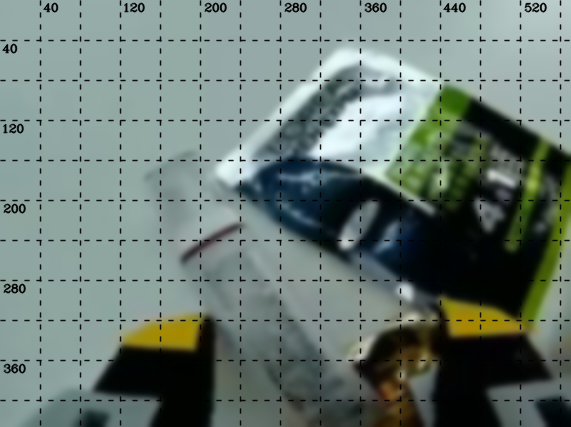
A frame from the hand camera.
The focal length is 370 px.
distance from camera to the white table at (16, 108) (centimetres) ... 19.5
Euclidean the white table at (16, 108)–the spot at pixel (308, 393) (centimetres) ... 24.4
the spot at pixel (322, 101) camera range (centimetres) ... 18.0
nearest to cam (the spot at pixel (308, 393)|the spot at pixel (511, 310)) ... spot at pixel (308, 393)
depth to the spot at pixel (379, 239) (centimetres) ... 14.9
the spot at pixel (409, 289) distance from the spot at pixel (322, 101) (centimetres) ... 10.3
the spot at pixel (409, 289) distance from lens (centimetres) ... 14.0
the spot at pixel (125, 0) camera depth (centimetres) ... 23.5
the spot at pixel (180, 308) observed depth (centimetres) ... 14.4
